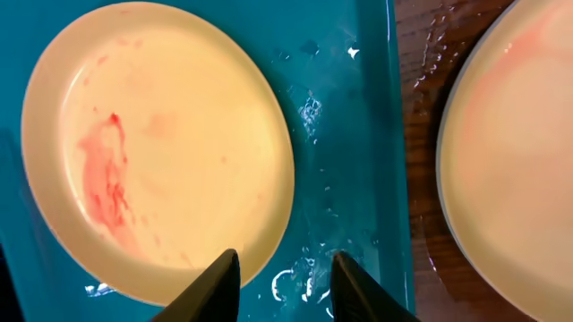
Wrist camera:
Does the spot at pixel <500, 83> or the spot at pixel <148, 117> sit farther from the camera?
The spot at pixel <148, 117>
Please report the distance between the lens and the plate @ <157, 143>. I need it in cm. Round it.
19 cm
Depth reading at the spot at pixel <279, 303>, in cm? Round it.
20 cm
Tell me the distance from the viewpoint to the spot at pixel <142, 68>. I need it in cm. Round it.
18 cm
